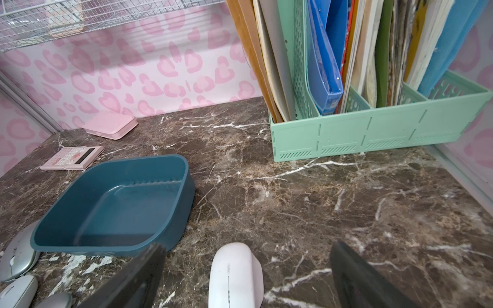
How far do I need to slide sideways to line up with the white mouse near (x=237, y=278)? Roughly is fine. left by 1 cm
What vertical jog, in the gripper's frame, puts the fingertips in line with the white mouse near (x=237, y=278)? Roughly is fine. down by 13 cm
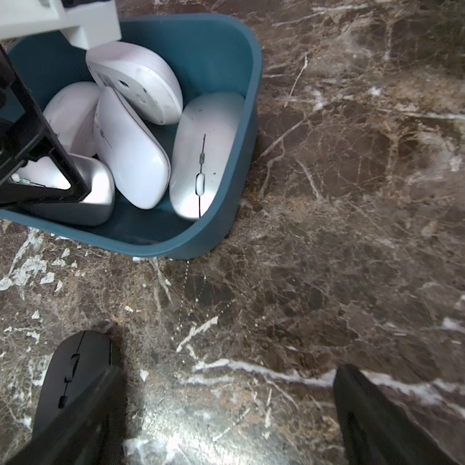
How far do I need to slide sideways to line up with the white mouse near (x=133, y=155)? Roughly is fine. left by 8 cm
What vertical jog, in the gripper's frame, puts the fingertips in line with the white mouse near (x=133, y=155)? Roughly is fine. up by 5 cm
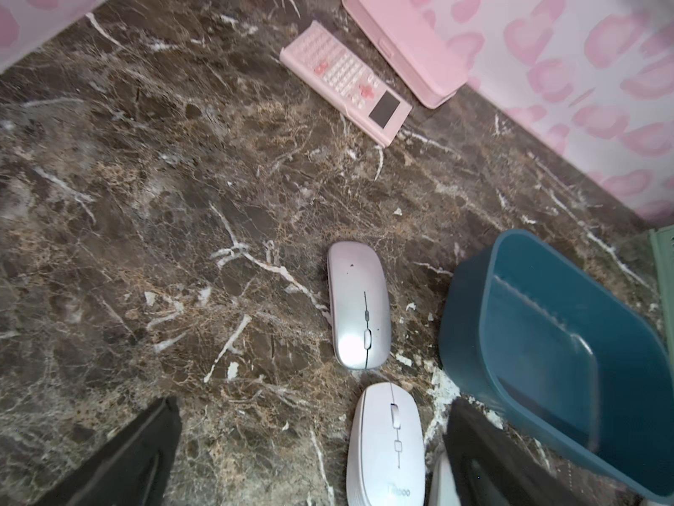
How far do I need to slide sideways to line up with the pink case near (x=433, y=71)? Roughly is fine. right by 17 cm
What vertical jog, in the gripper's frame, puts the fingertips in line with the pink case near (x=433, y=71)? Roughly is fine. up by 12 cm
